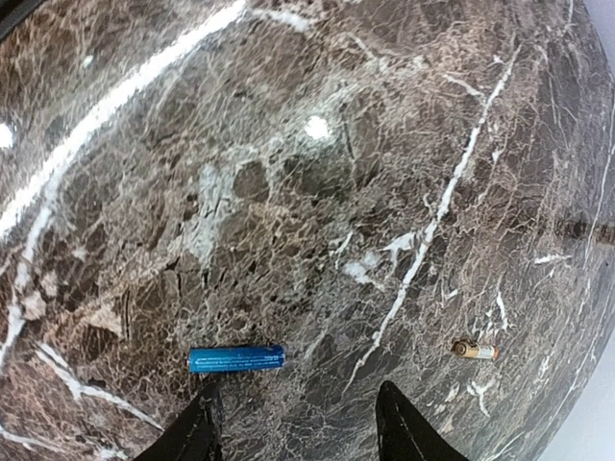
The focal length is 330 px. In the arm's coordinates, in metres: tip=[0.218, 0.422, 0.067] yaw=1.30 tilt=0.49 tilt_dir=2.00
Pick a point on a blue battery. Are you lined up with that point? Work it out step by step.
Blue battery: pixel (233, 359)
Going straight down, the gripper lands at: (255, 333)
Offset right in the image ≈ -0.013 m
Offset up in the image ≈ -0.007 m
Image right, in the arm's axes = (cos(yaw), sin(yaw)) = (cos(1.30), sin(1.30)) = (0.267, 0.964)
Image up, in the arm's axes = (-sin(yaw), cos(yaw)) = (-0.964, 0.267)
Move = offset right * image right + offset up * image up = -0.013 * (0.267, 0.964) + (-0.007) * (-0.964, 0.267) = (0.003, -0.014) m
Goal = tip + move = (0.218, 0.422) + (0.003, -0.014) = (0.221, 0.408) m
Distance to move = sqrt(0.003^2 + (-0.014)^2) = 0.014 m
Lined up (within 0.02 m)? 0.014 < 0.02, so yes
